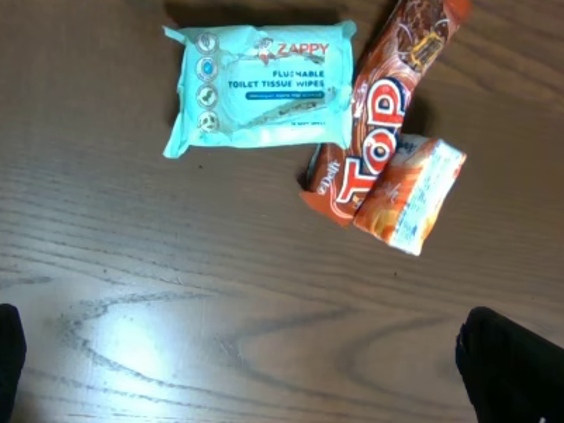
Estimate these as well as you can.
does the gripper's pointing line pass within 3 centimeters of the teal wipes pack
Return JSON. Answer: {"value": true}
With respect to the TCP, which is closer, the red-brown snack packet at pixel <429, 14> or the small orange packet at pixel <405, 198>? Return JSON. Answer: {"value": "small orange packet"}
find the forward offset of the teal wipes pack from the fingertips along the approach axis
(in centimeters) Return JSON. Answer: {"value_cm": 20.0}
